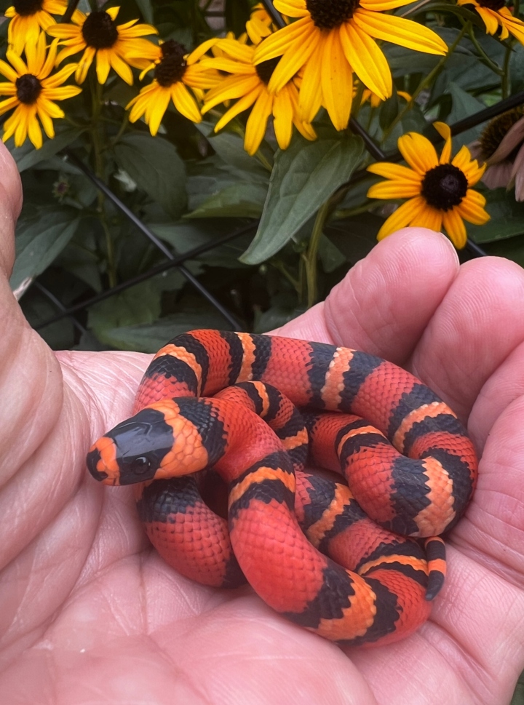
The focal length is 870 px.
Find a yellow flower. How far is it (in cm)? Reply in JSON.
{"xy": [431, 188], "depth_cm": 34.1}
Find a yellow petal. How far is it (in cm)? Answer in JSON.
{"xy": [336, 81], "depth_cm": 29.8}
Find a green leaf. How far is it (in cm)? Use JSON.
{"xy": [302, 188], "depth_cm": 31.2}
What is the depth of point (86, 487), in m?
0.30
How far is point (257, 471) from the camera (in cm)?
29.7
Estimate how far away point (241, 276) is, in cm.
43.4
